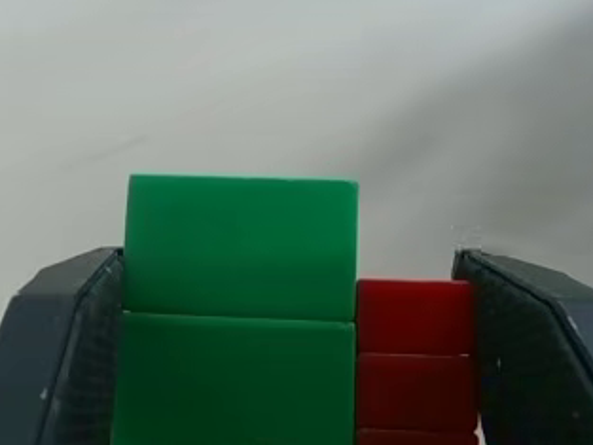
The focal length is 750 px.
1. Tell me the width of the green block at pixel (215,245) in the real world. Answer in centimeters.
~1.9 centimeters
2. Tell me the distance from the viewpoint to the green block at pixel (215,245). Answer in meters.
~0.100 meters
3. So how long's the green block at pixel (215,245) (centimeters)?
~3.1 centimeters
